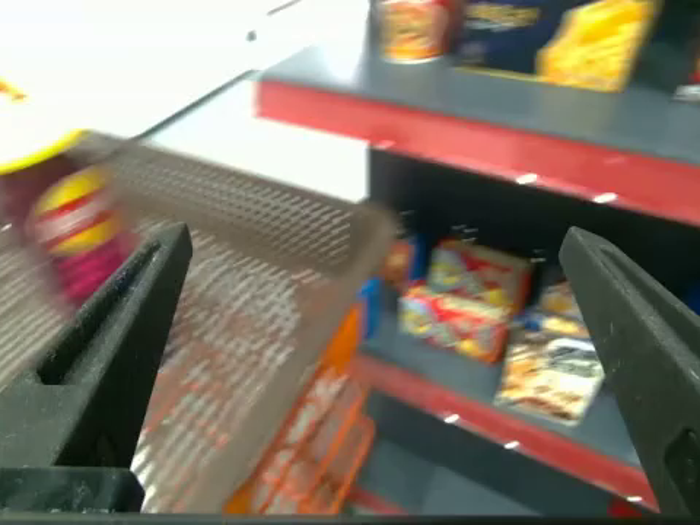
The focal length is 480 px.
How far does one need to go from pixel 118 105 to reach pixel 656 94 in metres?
1.787

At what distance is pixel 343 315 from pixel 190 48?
6.603 feet

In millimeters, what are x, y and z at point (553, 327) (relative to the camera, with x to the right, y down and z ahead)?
(254, 81, 604)

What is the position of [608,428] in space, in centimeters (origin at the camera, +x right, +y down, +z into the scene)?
(34.6, 22.2, 64.4)

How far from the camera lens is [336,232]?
0.438 meters

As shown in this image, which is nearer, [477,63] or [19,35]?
[477,63]

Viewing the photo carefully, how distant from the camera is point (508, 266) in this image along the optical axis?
735 mm

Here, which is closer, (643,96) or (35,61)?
(643,96)

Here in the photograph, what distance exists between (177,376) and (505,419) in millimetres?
475

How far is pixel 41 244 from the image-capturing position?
275mm

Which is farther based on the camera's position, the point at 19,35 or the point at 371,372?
the point at 19,35

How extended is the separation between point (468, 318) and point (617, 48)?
1.297 ft

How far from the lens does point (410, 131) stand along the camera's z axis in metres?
0.462

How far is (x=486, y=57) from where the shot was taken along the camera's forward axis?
500 mm

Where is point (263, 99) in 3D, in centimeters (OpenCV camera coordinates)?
(-9.3, -17.5, 51.7)

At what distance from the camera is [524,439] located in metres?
0.668

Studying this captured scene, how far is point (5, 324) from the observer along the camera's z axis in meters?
0.419

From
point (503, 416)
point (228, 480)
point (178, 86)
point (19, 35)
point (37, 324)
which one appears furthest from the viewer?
point (178, 86)

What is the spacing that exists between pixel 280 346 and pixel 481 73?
348 millimetres

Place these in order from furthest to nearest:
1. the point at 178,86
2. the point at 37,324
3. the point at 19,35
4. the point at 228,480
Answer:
the point at 178,86 → the point at 19,35 → the point at 37,324 → the point at 228,480

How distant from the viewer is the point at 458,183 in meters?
0.741

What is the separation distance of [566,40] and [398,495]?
2.714 feet

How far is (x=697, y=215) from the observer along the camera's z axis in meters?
0.385
